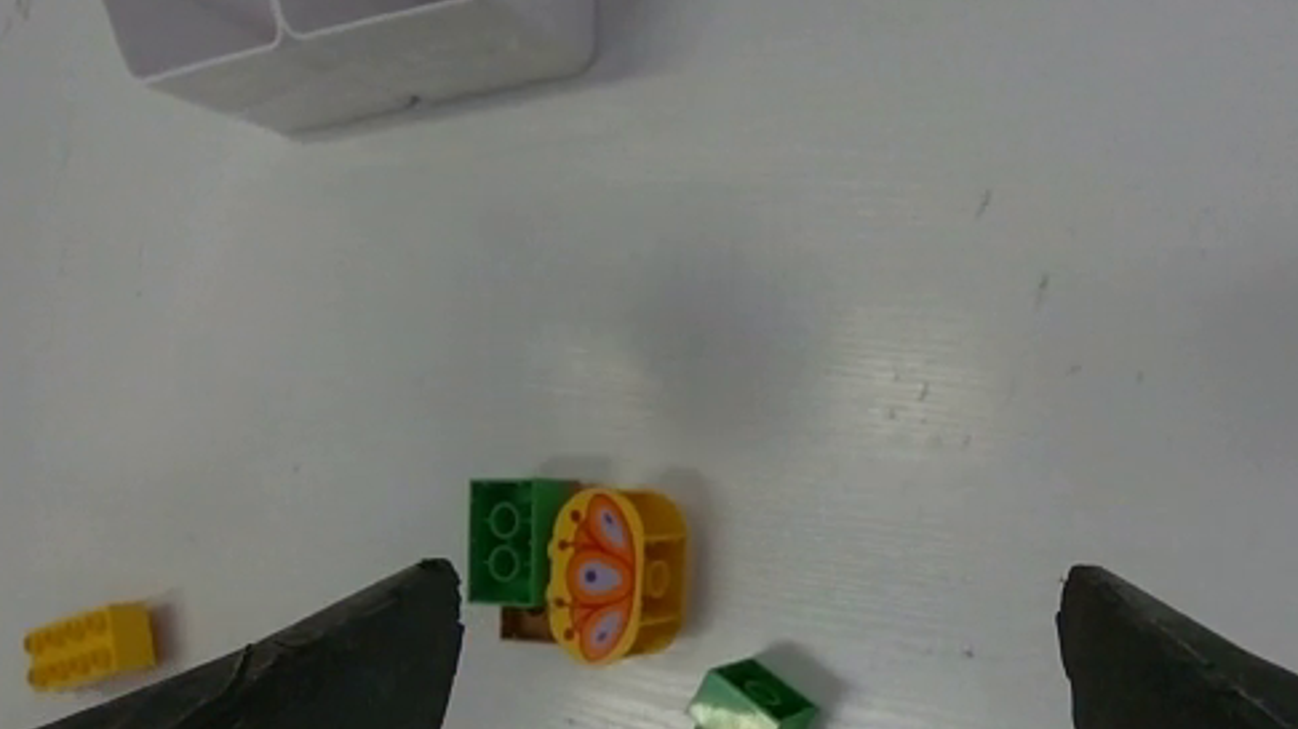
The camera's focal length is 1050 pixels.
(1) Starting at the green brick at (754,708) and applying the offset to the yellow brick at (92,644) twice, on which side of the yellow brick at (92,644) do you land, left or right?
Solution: left
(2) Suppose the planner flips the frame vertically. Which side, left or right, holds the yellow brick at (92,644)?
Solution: left
